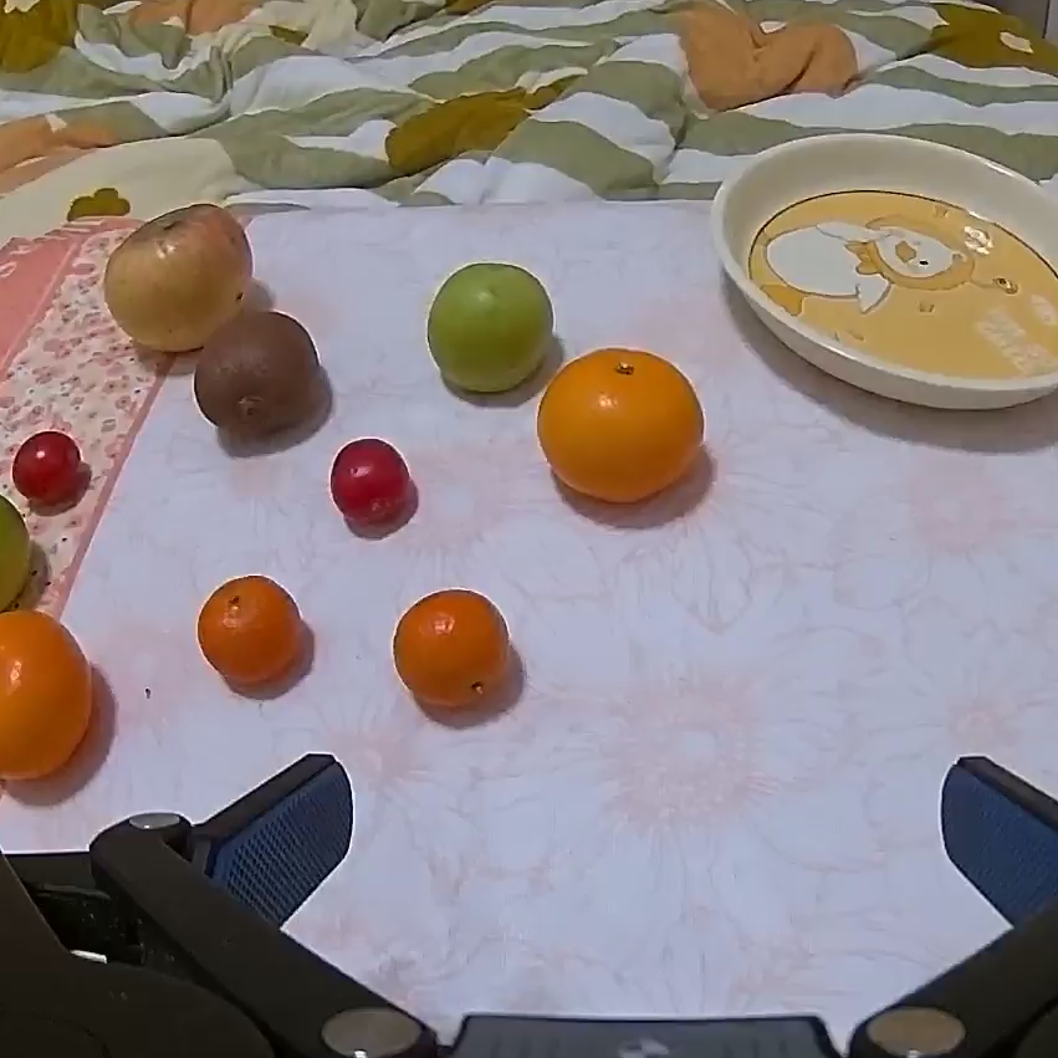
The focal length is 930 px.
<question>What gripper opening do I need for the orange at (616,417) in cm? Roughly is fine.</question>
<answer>Approximately 6 cm.</answer>
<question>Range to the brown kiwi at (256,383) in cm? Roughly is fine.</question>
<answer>Estimated at 34 cm.</answer>
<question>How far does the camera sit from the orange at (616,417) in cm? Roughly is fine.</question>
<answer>That's 32 cm.</answer>
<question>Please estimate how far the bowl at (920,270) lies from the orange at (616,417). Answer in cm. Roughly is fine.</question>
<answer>Best guess: 20 cm.</answer>
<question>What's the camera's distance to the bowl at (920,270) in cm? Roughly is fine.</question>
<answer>Maybe 43 cm.</answer>
